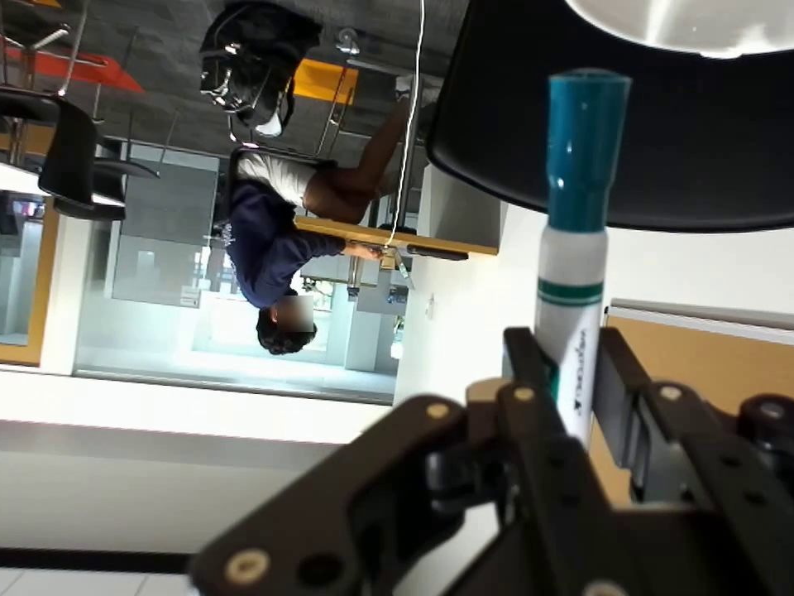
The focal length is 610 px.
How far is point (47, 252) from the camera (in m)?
5.18
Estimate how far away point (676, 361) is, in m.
1.09
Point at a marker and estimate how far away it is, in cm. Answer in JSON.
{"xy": [590, 92], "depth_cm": 13.0}
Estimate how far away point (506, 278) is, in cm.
216.5
